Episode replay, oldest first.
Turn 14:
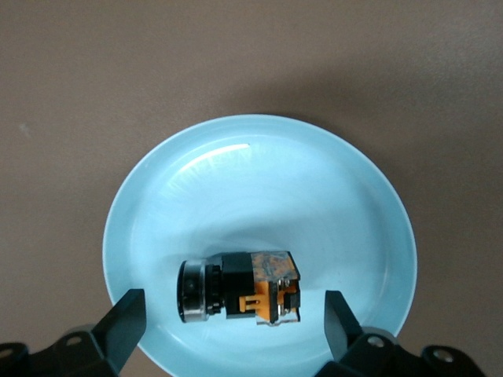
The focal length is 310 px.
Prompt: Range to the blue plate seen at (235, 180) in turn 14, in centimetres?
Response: about 18.2 centimetres

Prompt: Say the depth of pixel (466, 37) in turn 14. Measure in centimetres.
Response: about 16.0 centimetres

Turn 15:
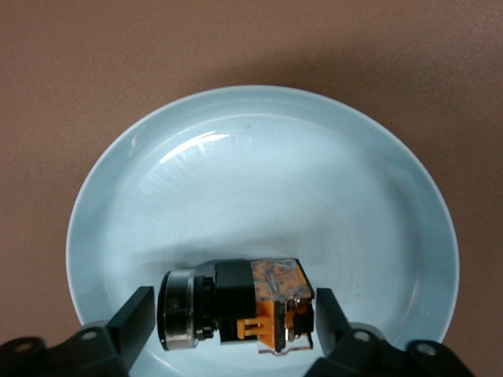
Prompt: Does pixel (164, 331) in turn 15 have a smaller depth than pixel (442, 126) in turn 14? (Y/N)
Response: Y

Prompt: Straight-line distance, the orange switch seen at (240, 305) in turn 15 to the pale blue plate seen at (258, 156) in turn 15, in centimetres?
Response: about 6.7 centimetres

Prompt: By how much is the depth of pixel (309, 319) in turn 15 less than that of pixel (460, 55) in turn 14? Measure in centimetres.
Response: 3.1 centimetres

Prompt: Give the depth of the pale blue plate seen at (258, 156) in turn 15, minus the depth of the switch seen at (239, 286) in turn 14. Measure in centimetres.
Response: -2.2 centimetres

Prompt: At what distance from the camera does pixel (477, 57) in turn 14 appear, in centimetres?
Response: about 16.2 centimetres

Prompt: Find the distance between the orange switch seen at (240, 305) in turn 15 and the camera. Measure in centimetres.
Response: about 13.0 centimetres

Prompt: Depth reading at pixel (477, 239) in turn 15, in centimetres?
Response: about 15.2 centimetres

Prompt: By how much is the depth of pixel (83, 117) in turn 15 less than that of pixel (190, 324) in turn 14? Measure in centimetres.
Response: 5.8 centimetres

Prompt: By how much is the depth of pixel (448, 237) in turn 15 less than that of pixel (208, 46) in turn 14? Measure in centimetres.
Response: 3.9 centimetres

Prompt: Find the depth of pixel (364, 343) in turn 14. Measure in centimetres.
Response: about 10.4 centimetres

